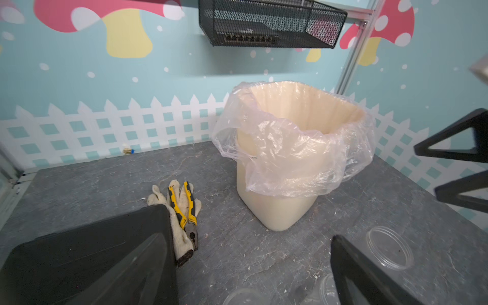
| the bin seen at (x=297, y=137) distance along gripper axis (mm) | 138 |
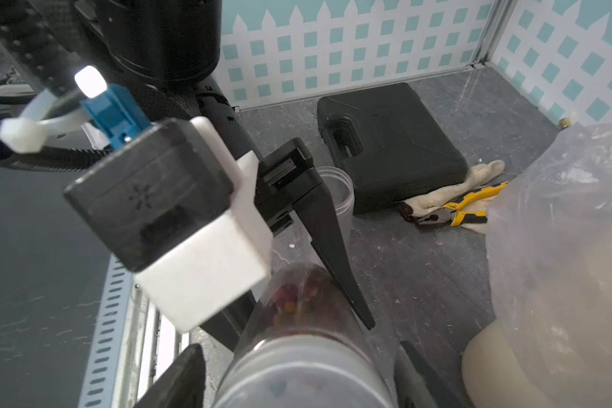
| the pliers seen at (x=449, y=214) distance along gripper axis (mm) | 327 |
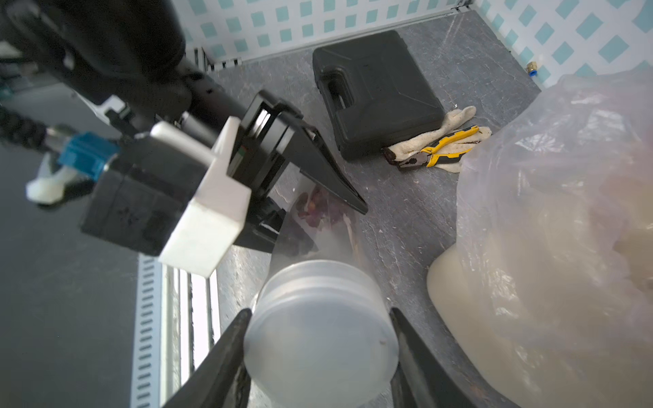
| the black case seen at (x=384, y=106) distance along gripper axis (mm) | 367 |
